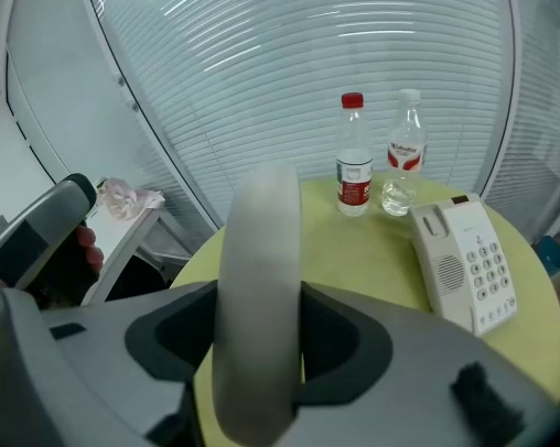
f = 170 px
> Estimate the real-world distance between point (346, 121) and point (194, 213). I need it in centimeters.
~72.6 centimeters
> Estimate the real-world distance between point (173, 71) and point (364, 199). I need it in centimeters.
~57.1 centimeters
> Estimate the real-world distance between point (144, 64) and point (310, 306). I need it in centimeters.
~64.1 centimeters
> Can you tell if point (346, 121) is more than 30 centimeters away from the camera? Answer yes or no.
no
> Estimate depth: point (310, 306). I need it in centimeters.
~9.6 centimeters
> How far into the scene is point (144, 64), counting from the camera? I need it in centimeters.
~24.0 centimeters
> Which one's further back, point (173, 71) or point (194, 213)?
point (194, 213)
